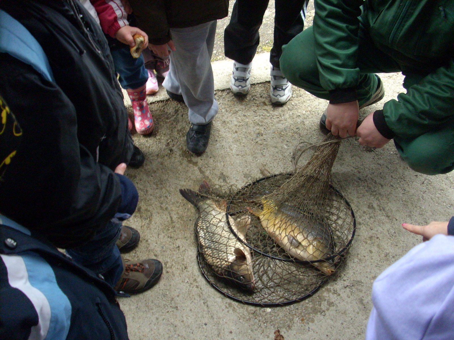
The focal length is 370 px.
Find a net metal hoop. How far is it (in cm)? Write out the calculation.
Pixel: (291, 259)
Opposite edges: (226, 211), (353, 239)
Size in the image = √((353 − 226)² + (239 − 211)²) = 130 px
True size ≈ 39.2 cm
Distance = focal length × true size / size in the image = 370 × 39.2 / 130 = 111.6 cm
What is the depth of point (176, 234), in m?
1.245
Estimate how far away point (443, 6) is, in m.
0.877
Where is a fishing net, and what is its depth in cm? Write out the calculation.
Pixel: (275, 233)
Opposite edges: (202, 272), (342, 196)
Size in the image = √((342 − 202)² + (272 − 196)²) = 159 px
True size ≈ 50.5 cm
Distance = focal length × true size / size in the image = 370 × 50.5 / 159 = 117.5 cm
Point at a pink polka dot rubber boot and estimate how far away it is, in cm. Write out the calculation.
Pixel: (141, 110)
Opposite edges: (136, 88), (146, 134)
Size in the image = √((146 − 136)² + (134 − 88)²) = 47 px
True size ≈ 18.6 cm
Distance = focal length × true size / size in the image = 370 × 18.6 / 47 = 146.4 cm
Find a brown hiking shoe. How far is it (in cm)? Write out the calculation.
Pixel: (139, 276)
Opposite edges: (115, 289), (161, 264)
Size in the image = √((161 − 115)² + (289 − 264)²) = 52 px
True size ≈ 15.8 cm
Distance = focal length × true size / size in the image = 370 × 15.8 / 52 = 112.4 cm
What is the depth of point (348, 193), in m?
1.326
